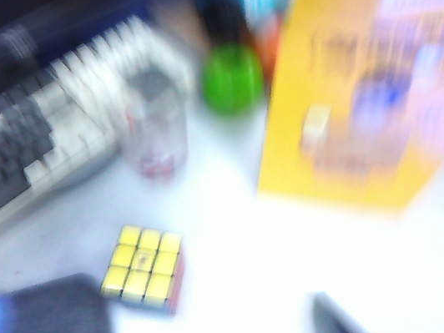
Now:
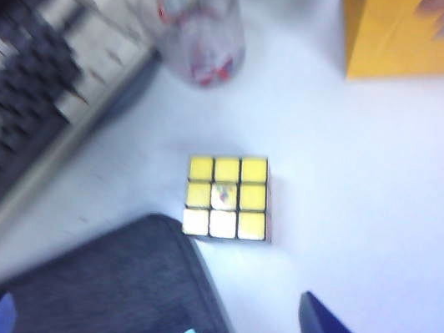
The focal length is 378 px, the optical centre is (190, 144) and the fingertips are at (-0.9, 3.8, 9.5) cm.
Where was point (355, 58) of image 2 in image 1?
[261, 177]
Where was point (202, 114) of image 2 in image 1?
[143, 199]
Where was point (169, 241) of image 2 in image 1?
[88, 301]
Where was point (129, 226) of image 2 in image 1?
[55, 285]
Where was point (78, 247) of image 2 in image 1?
[7, 293]
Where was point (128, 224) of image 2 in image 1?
[55, 283]
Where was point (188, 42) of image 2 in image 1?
[142, 140]
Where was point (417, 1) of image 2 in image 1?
[297, 141]
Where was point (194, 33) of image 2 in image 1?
[148, 134]
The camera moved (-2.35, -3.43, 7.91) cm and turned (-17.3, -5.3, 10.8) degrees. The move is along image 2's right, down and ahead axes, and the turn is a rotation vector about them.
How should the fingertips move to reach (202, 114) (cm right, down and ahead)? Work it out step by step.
Match in image 1: (143, 199)
Lens distortion: small
Without the rotation = (143, 199) rotated by (17.3, 5.3, -10.8) degrees = (179, 89)
Shift in y = 89 - 114 = -25 px
Pixels from centre = 89 - 144 = -55 px
Depth = (focal length · move down - pixels from centre · move ahead) / shift = (378 · (-3.43) - (-55) · 7.91) / (-25) = (-1296.54 - (-435.05)) / (-25) = -861.49 / (-25) = 34.5 cm
Right of the camera = (x - centre x) · depth / focal length = (202 - 190) · 34.5 / 378 = 1.1 cm
Down from the camera = (y - centre y) · depth / focal length = (114 - 144) · 34.5 / 378 = -2.7 cm
Offset = (right, down, depth) - fingertips = (1.1, -2.7, 34.5) - (-0.9, 3.8, 9.5) = (2.0, -6.5, 25.0) cm
Between the fingers? no
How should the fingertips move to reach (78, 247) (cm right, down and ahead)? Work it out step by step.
Match in image 1: (7, 293)
Lens distortion: small
Without the rotation = (7, 293) rotated by (17.3, 5.3, -10.8) degrees = (78, 194)
Shift in y = 194 - 247 = -53 px
Pixels from centre = 194 - 144 = 50 px
Depth = (focal length · move down - pixels from centre · move ahead) / shift = (378 · (-3.43) - 50 · 7.91) / (-53) = (-1296.54 - 395.5) / (-53) = -1692.04 / (-53) = 31.9 cm
Right of the camera = (x - centre x) · depth / focal length = (78 - 190) · 31.9 / 378 = -9.5 cm
Down from the camera = (y - centre y) · depth / focal length = (247 - 144) · 31.9 / 378 = 8.7 cm
Offset = (right, down, depth) - fingertips = (-9.5, 8.7, 31.9) - (-0.9, 3.8, 9.5) = (-8.6, 4.9, 22.4) cm
Between the fingers? no
